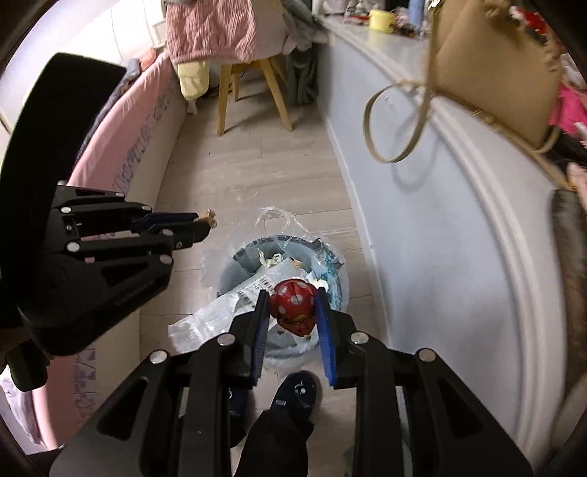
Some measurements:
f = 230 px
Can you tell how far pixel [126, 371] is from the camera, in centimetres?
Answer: Maybe 53.7 cm.
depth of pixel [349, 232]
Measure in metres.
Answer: 0.796 m from the camera.
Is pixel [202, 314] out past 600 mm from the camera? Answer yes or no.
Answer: No
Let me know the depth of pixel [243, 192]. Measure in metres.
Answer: 0.904 m from the camera.
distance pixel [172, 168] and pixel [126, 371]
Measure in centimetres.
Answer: Approximately 97.0 cm.
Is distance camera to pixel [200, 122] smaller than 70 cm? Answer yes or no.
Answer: No
